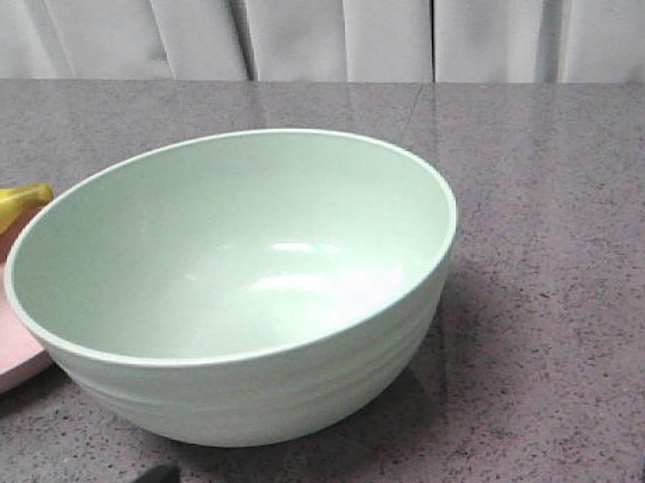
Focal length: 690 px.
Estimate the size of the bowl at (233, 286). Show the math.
Real span ≈ 17.5 cm
Opposite edges: (6, 287), (442, 287)
Apparent span = 442 − 6 = 436 px
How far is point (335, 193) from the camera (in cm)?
39.7
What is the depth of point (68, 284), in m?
0.327
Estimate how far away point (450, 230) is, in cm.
29.7
